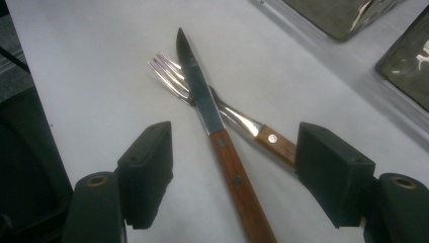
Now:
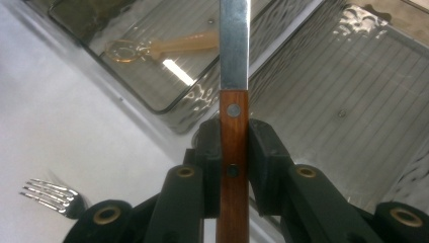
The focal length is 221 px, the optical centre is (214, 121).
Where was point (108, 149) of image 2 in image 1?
[245, 45]
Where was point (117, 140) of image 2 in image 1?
[256, 38]
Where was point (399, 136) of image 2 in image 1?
out of view
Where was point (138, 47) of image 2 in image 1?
out of view
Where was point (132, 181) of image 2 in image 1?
[274, 81]
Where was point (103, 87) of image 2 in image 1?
out of view
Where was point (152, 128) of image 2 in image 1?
[299, 31]
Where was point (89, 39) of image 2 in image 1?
out of view
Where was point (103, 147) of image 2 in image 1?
[239, 43]
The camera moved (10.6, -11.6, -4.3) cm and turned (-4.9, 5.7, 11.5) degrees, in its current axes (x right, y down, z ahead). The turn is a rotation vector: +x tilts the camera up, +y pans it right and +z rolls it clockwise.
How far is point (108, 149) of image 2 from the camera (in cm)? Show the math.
In image 1: (245, 45)
Lens distortion: small
Without the rotation = (245, 45) rotated by (4.9, -5.7, -11.5) degrees = (206, 21)
Shift in y = 21 - 149 = -128 px
Pixels from centre = 21 - 121 = -100 px
Depth = (focal length * move down - pixels from centre * move ahead) / shift = (221 * (-11.6) - (-100) * (-4.3)) / (-128) = (-2563.6 - 430) / (-128) = -2993.6 / (-128) = 23.4 cm
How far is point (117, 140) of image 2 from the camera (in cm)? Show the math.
In image 1: (256, 38)
Lens distortion: small
Without the rotation = (256, 38) rotated by (4.9, -5.7, -11.5) degrees = (215, 12)
Shift in y = 12 - 140 = -128 px
Pixels from centre = 12 - 121 = -109 px
Depth = (focal length * move down - pixels from centre * move ahead) / shift = (221 * (-11.6) - (-109) * (-4.3)) / (-128) = (-2563.6 - 468.7) / (-128) = -3032.3 / (-128) = 23.7 cm
